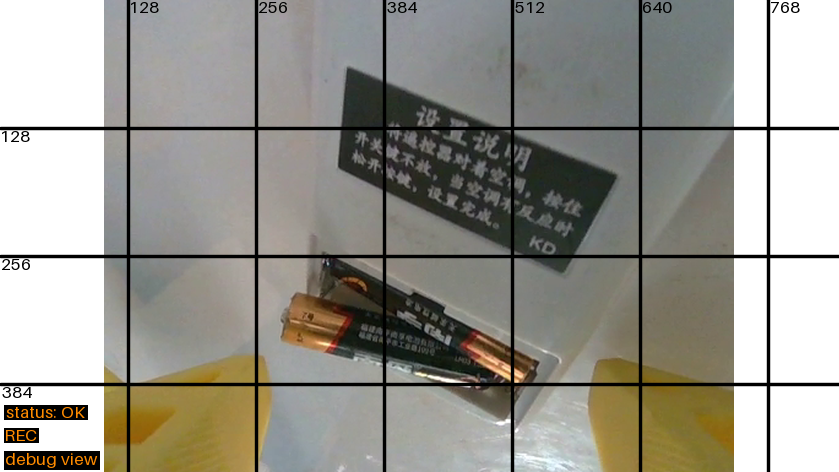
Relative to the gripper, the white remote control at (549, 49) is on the right.
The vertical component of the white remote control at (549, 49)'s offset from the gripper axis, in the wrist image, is 6.4 cm up.
